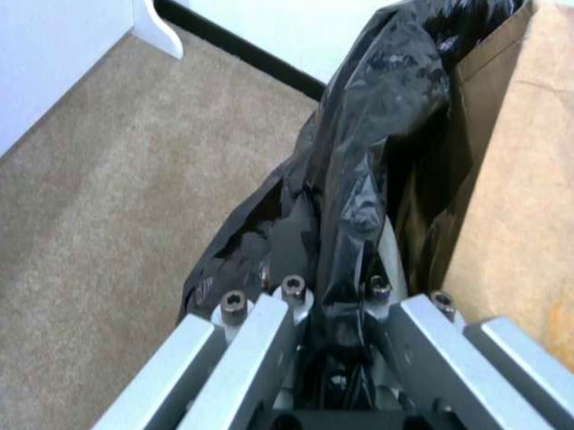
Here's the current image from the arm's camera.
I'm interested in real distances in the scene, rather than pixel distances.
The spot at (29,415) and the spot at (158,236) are 269 mm apart.
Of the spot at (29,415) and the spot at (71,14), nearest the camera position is the spot at (29,415).
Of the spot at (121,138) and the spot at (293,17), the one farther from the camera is the spot at (293,17).
